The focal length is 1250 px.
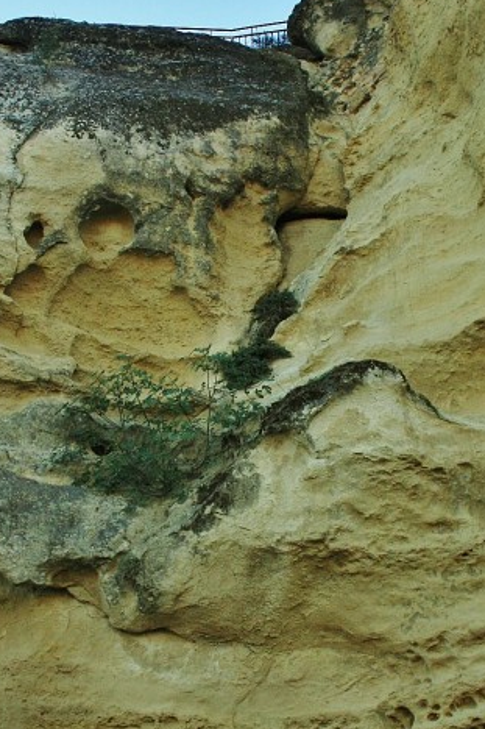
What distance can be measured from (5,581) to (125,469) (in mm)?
1086

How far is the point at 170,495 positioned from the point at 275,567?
1067 millimetres

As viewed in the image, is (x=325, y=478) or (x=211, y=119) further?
(x=211, y=119)

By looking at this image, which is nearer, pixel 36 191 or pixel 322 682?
pixel 322 682

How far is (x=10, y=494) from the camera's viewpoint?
26.6 feet

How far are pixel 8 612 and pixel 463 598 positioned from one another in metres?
2.88

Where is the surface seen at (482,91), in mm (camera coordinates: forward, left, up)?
(9162, -1746, 1978)

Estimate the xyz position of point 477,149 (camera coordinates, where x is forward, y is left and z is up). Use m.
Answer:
(9.05, -1.69, 1.54)

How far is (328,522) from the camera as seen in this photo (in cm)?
741

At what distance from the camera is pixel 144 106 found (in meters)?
10.6

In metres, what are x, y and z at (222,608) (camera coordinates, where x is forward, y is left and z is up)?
(7.53, 0.12, -1.47)

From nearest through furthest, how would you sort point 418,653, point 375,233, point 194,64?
point 418,653, point 375,233, point 194,64

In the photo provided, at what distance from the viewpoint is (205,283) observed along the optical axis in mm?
9957

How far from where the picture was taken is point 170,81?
11.1 m

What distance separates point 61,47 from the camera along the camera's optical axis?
11.4m

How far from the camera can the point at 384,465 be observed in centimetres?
744

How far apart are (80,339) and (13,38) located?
3.42 meters

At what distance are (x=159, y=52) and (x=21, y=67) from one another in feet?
4.33

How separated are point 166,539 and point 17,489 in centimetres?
112

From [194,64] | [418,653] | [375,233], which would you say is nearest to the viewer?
[418,653]

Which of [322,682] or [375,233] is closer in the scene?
[322,682]

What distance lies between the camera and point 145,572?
7.65 m

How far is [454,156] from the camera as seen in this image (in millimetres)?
9513
